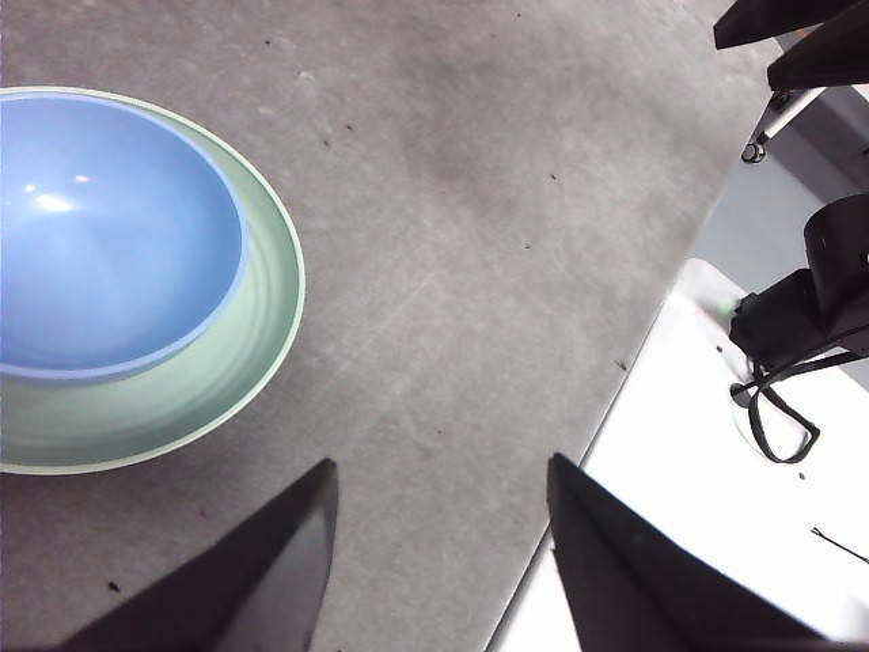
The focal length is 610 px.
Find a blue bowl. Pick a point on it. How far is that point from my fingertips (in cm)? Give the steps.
Where the fingertips would meet: pixel (449, 475), depth ≈ 12.3 cm
Blue bowl: pixel (122, 223), depth ≈ 30.0 cm
Forward = object depth − fingertip depth = 30.0 − 12.3 = 17.7 cm
Right of the fingertips ≈ -15.7 cm
Down from the fingertips ≈ -8.0 cm
Distance = √(forward² + right² + down²) = √(17.7² + (-15.7)² + (-8.0)²) = 25.0 cm
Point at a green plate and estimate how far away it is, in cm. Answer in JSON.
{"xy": [71, 428], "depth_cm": 25.8}
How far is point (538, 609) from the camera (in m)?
0.325
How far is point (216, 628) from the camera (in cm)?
7.1
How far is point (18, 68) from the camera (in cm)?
33.5
